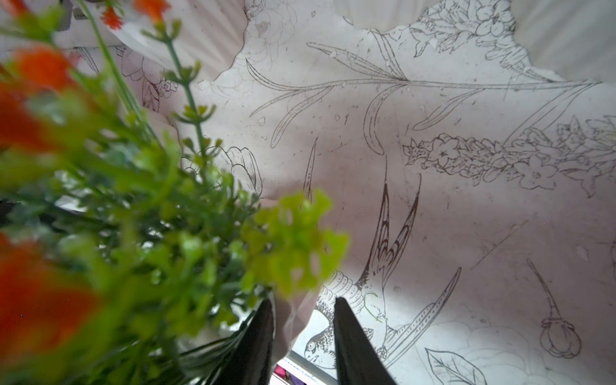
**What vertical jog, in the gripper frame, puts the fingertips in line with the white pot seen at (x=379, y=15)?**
up by 4.8 inches

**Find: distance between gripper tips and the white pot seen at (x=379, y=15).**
roughly 7.4 inches

